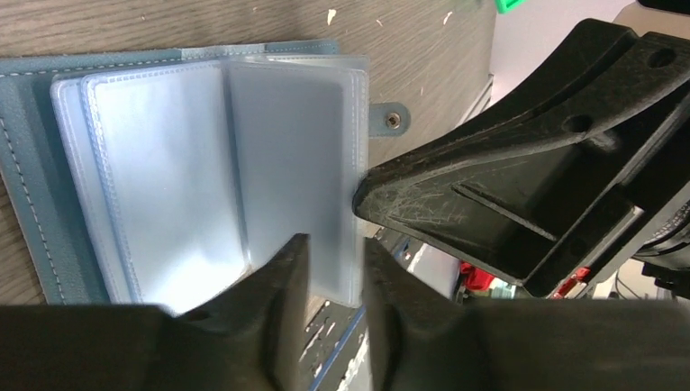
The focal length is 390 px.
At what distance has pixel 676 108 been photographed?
12.6 cm

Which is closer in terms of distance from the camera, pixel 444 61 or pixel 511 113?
pixel 511 113

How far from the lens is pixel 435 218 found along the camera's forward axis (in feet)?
0.474

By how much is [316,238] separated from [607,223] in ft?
0.348

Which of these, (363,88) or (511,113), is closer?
(363,88)

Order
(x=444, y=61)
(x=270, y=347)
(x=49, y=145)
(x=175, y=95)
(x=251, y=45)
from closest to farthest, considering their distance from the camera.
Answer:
(x=270, y=347) → (x=49, y=145) → (x=175, y=95) → (x=251, y=45) → (x=444, y=61)

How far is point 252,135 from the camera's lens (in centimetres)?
15.1

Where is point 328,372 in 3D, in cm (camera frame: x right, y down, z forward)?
(-1.4, 14.6, 32.0)

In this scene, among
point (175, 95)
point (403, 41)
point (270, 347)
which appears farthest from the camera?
point (403, 41)

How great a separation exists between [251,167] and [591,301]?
138mm

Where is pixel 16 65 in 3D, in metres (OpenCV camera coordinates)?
(-0.083, -0.033, 0.096)

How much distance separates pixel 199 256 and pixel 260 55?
9.0 centimetres

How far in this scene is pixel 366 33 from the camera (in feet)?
0.837

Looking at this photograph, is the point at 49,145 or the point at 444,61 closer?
the point at 49,145

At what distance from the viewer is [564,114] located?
0.440ft

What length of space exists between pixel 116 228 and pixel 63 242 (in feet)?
0.048

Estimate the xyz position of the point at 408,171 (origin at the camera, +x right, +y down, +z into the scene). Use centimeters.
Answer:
(2.2, -0.8, 13.3)

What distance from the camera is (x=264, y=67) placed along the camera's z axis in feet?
0.457

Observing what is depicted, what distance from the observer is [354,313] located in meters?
0.352

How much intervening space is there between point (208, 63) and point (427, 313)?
11.9 cm

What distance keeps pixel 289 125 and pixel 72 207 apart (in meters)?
0.073

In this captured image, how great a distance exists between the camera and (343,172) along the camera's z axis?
0.135m

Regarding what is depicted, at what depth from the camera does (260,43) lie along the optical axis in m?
0.171
